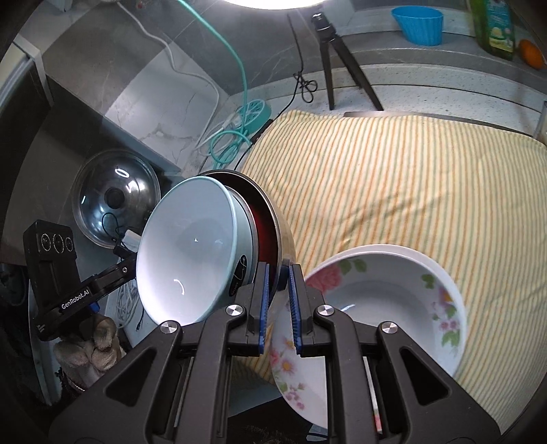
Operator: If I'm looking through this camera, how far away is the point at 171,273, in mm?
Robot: 144 millimetres.
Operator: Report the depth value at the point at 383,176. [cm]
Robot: 24.0 centimetres.
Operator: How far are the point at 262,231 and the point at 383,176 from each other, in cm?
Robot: 18.9 centimetres.
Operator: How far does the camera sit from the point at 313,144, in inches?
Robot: 12.9 inches.
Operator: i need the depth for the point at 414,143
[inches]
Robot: 9.1 inches.
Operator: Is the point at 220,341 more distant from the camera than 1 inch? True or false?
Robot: True.
